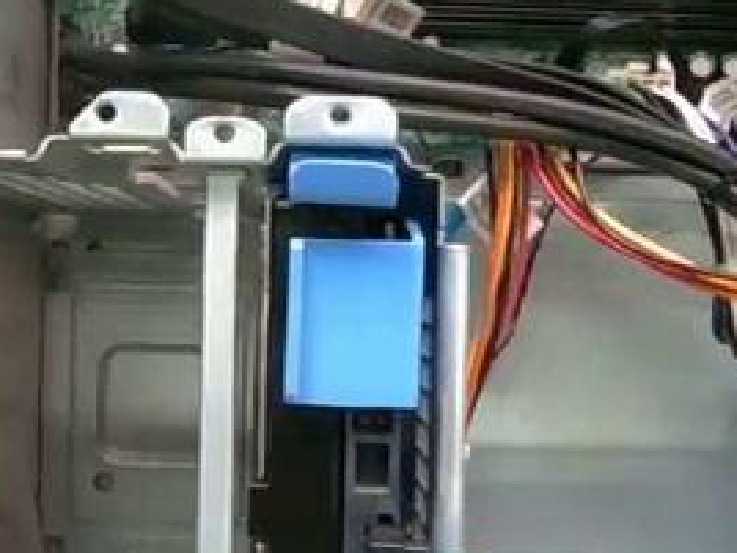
Camera-to-disk near (367, 543) range? I need it in mm.
173
What's the distance from my viewpoint to the drive cage near (125, 466)? I need it in mm.
319
So is the surface at (111, 122) further from the camera than 300 millimeters, would you say? (Y/N)
N
i need the depth for the surface at (251, 169)
I need it in mm.
172
Distance of the surface at (372, 403) from the lens? I need it in mm.
169
The surface at (455, 548) and the surface at (72, 257): which is further from the camera?
surface at (72, 257)
Range to the surface at (48, 524)? I need it in mm.
315
Estimate depth: the surface at (122, 386). I need it in mm.
319
